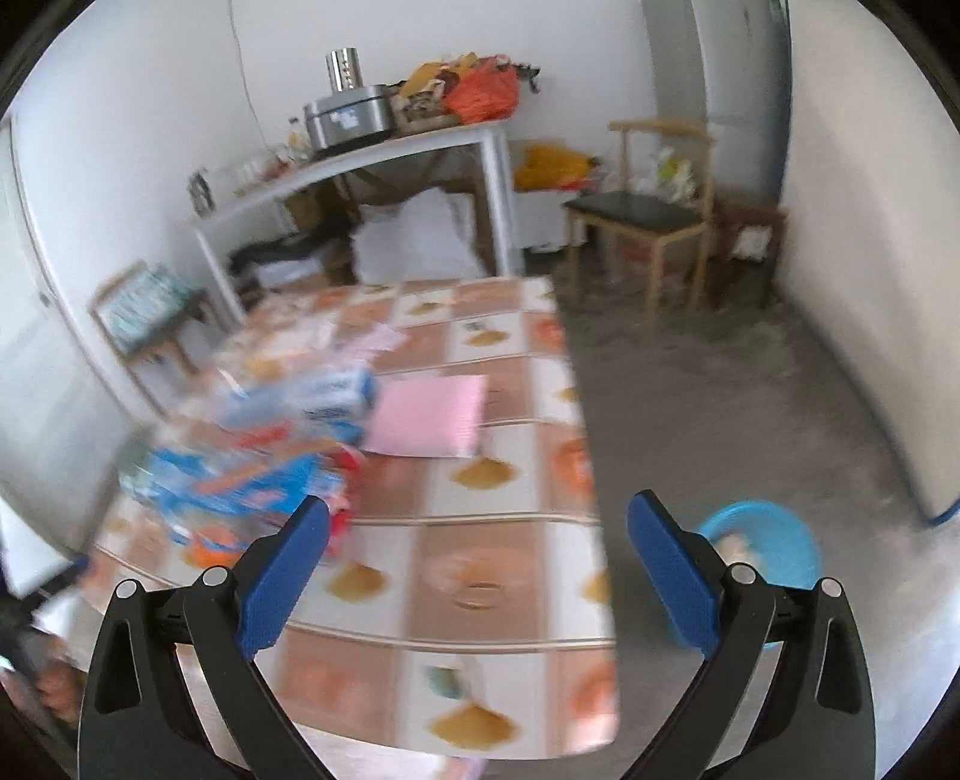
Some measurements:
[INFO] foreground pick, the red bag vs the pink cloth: pink cloth
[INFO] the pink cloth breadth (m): 0.11
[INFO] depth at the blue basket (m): 0.44
